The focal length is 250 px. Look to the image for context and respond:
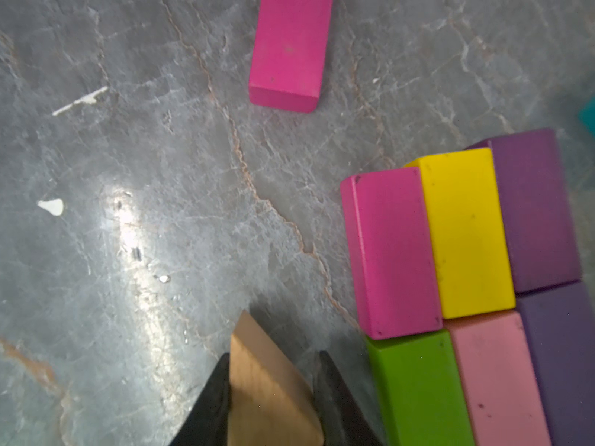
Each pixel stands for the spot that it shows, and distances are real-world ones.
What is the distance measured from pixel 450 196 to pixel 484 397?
73 millimetres

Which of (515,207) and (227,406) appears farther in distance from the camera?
(515,207)

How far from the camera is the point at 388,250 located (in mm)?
101

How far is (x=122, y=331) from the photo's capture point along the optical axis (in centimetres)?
9.9

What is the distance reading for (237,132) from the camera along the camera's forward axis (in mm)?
109

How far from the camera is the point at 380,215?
10.1 cm

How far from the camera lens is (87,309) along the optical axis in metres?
0.098

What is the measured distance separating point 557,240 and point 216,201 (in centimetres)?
14.1

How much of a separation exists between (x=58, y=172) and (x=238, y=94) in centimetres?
8.4

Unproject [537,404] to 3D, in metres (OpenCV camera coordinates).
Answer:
(0.092, 0.066, 0.107)

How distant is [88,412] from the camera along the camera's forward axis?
9.6 centimetres

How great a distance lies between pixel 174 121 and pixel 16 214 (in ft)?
0.251

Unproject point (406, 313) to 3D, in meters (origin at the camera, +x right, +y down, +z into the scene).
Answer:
(0.041, 0.033, 0.101)

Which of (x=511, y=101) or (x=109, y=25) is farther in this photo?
(x=511, y=101)

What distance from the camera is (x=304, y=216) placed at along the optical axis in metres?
0.112

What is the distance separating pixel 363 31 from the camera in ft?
0.391

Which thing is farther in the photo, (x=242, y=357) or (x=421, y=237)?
(x=421, y=237)

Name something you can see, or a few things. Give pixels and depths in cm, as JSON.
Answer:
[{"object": "green brick", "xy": [418, 386], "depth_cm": 10.0}, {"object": "loose magenta brick", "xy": [286, 54], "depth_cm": 9.8}, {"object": "tan wedge", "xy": [267, 390], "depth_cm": 7.5}]
